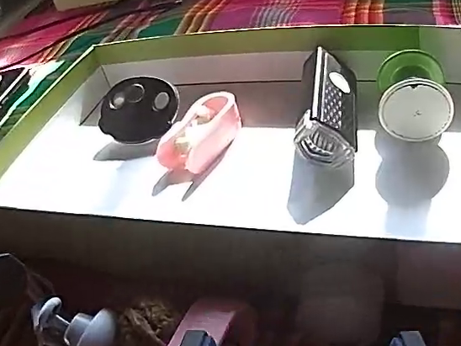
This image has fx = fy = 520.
If an outpainting tool extended the scene outward past the green-and-white spool, away from the pink figurine, which border would grow, left or right? right
Seen through the back of a slide of this image, which side holds the green-and-white spool, right or left? left
